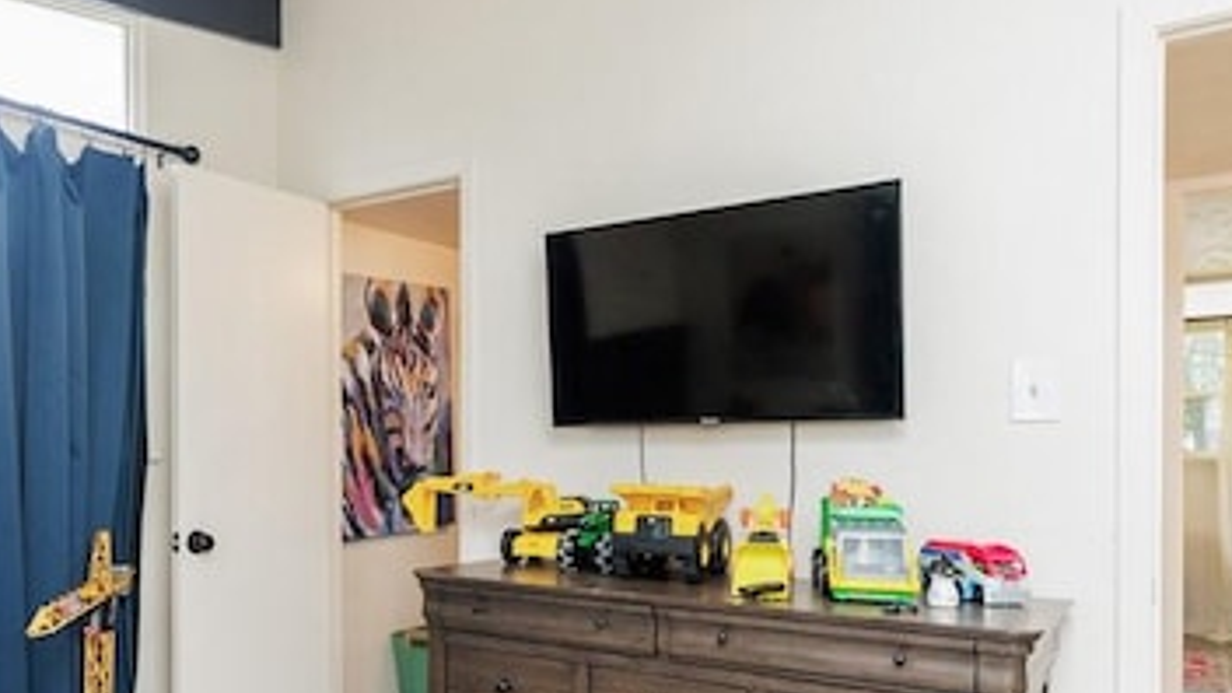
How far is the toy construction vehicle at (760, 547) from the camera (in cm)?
216.4
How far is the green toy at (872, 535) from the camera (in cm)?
208.4
